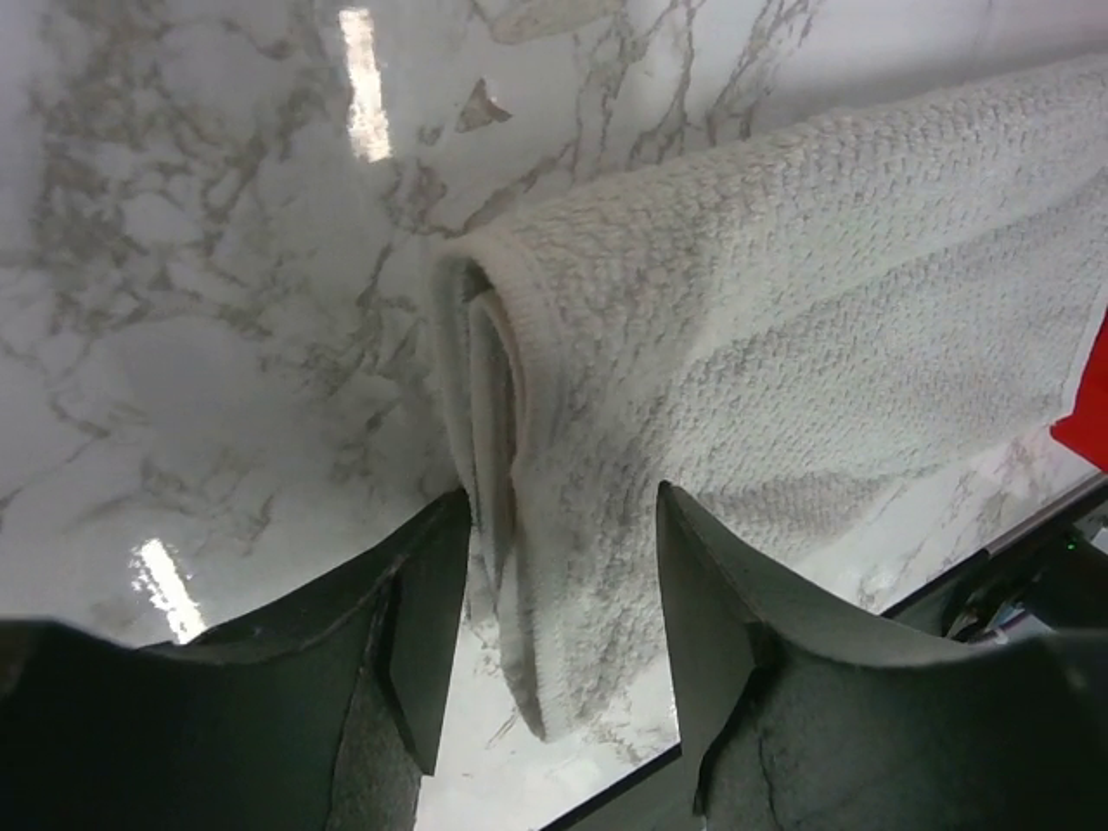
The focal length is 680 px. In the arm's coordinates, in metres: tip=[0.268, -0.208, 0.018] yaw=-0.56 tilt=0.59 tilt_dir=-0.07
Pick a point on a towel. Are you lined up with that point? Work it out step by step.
Towel: at (786, 321)
Where the gripper would land: (556, 502)
Offset right in the image: about 0.057 m
Offset up in the image: about 0.032 m
Image right, in the arm's axes = (cos(yaw), sin(yaw)) = (cos(-0.56), sin(-0.56)) = (0.847, -0.531)
Image up, in the arm's axes = (-sin(yaw), cos(yaw)) = (0.531, 0.847)
Move = offset right * image right + offset up * image up = 0.057 * (0.847, -0.531) + 0.032 * (0.531, 0.847) = (0.065, -0.003) m
New position = tip + move = (0.268, -0.208) + (0.065, -0.003) = (0.333, -0.211) m
Distance to move = sqrt(0.065^2 + (-0.003)^2) = 0.065 m
Lined up (within 0.02 m)? 0.065 >= 0.02, so no
